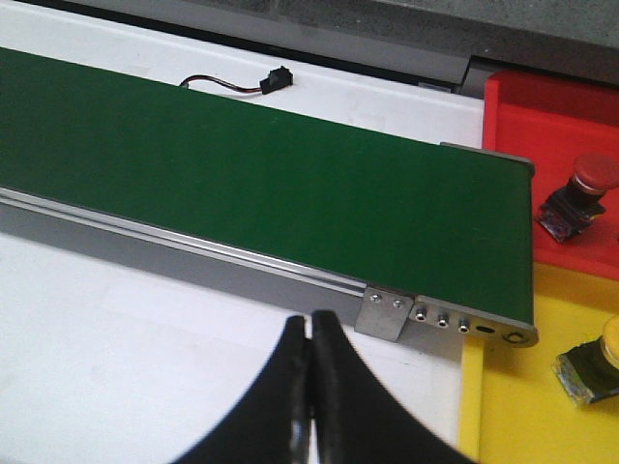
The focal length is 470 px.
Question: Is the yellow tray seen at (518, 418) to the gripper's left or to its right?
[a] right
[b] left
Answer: [a]

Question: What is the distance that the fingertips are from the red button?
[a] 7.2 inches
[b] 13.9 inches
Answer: [b]

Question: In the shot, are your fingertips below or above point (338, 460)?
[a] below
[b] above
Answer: [b]

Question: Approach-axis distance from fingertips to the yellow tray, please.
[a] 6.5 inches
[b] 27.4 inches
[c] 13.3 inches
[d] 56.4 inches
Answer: [a]

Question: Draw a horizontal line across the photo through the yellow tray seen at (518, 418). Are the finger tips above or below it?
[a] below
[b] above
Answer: [b]

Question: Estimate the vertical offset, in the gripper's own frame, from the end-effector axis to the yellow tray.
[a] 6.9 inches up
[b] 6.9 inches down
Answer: [b]

